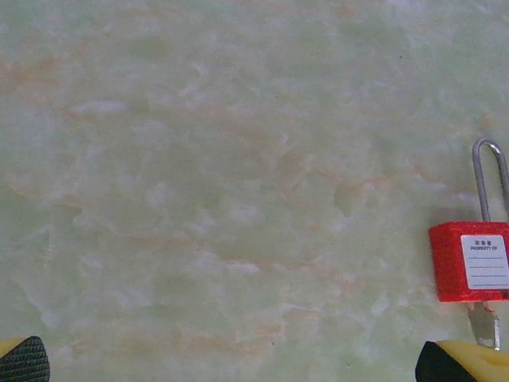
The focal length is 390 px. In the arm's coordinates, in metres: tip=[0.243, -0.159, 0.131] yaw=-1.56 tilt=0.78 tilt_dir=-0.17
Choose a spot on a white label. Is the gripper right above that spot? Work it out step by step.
White label: at (483, 250)
Spot straight below the gripper: (196, 324)
Error right in the picture: about 0.159 m
Error up in the picture: about 0.042 m
Picture right, in the arm's axes = (cos(yaw), sin(yaw)) = (cos(-1.56), sin(-1.56)) = (0.011, -1.000)
Picture up, in the arm's axes = (-sin(yaw), cos(yaw)) = (1.000, 0.011)
Move = error right * picture right + error up * picture up = 0.159 * (0.011, -1.000) + 0.042 * (1.000, 0.011) = (0.044, -0.159) m
Goal = tip + move = (0.243, -0.159) + (0.044, -0.159) = (0.287, -0.318) m
Distance to move = sqrt(0.044^2 + (-0.159)^2) = 0.165 m
Lined up (within 0.02 m)? 0.165 >= 0.02, so no
